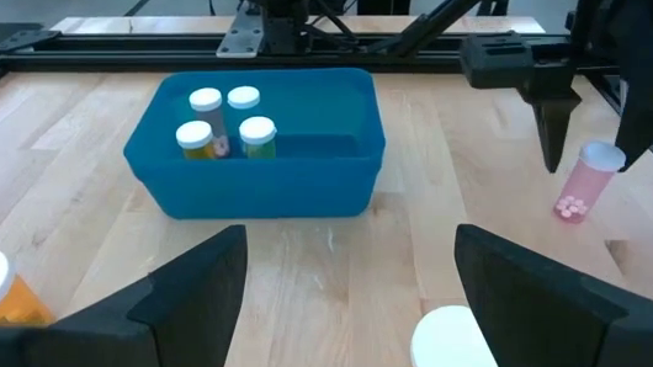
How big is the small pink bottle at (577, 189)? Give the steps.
Physical size ≈ 6.5 cm
Opposite edges: (558, 216), (611, 144)
Size in pixels = √((611 − 558)² + (216 − 144)²) = 89 px
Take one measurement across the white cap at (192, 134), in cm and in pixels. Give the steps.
Physical size ≈ 2.6 cm
Opposite edges: (176, 134), (212, 134)
Size in pixels = 212 − 176 = 36 px
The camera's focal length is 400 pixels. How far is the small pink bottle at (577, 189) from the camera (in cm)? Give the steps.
Distance = focal length × physical size / size in pixels = 400 × 6.5 / 89 = 29.2 cm
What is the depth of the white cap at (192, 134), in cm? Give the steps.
Distance = focal length × physical size / size in pixels = 400 × 2.6 / 36 = 28.9 cm
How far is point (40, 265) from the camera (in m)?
0.289
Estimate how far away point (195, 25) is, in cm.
59.1
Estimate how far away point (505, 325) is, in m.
0.084
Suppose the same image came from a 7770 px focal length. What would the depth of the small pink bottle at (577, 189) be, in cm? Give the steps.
Distance = focal length × physical size / size in pixels = 7770 × 6.5 / 89 = 567.5 cm
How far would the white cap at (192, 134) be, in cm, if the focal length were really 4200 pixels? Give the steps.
Distance = focal length × physical size / size in pixels = 4200 × 2.6 / 36 = 303.3 cm
